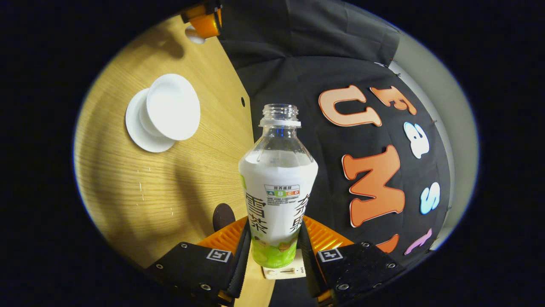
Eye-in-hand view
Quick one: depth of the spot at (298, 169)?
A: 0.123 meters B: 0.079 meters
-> B
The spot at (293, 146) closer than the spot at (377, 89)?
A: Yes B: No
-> A
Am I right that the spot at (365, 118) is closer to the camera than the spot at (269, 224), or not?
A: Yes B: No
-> B
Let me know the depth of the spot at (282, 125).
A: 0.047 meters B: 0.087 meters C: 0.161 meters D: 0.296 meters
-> B
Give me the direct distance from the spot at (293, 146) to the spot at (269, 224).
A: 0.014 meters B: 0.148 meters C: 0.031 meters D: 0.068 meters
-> D
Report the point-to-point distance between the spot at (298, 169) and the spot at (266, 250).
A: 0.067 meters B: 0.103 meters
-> B
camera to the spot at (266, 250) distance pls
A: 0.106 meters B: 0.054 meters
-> A
